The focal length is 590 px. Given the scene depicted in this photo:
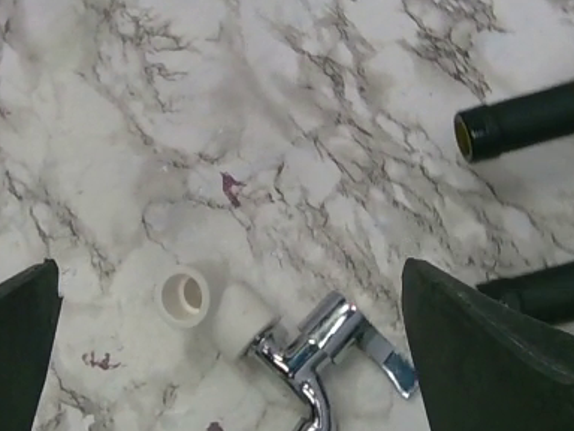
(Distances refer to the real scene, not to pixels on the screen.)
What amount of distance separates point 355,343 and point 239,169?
0.137 m

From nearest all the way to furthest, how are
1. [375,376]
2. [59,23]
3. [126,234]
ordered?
1. [375,376]
2. [126,234]
3. [59,23]

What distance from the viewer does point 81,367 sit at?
351 mm

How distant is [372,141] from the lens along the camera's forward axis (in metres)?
0.378

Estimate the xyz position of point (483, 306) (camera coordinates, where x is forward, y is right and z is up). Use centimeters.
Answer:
(11.0, 3.6, -1.6)

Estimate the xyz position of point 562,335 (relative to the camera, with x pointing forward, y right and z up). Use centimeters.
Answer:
(9.5, 4.4, -1.9)

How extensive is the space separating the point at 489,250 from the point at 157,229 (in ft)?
0.666

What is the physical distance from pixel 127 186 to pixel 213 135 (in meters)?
0.068

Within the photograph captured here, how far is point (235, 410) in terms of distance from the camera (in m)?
0.327

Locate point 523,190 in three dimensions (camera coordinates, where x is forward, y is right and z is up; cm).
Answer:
(35.0, 13.8, 1.5)

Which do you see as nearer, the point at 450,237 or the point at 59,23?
the point at 450,237

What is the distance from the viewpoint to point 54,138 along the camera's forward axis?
42.2 centimetres

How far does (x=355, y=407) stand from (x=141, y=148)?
0.221 metres

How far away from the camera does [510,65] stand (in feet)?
1.256

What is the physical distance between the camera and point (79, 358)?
0.353 meters

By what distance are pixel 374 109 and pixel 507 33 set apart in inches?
4.06

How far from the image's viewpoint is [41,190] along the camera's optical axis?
1.331 feet

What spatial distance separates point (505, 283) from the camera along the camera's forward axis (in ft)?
0.934

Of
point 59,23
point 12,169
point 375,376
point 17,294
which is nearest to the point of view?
point 17,294

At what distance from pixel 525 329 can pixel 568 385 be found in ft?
0.080

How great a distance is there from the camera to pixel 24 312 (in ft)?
0.405

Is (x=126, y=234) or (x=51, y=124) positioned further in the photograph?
(x=51, y=124)

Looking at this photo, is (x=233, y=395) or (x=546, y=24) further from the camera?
(x=546, y=24)
